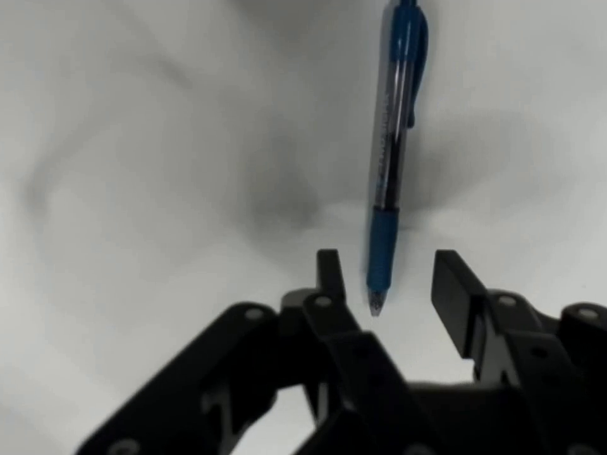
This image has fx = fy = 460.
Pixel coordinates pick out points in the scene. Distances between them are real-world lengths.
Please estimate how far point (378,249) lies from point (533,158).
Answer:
~0.074m
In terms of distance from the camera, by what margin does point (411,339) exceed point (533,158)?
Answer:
~0.037m
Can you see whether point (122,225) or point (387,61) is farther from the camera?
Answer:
Point (122,225)
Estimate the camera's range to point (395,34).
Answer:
~0.168m
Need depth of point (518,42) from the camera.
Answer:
~0.177m
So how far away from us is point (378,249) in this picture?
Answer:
~0.195m
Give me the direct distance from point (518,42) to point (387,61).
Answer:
~0.051m
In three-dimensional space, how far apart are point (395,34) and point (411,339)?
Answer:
~0.142m
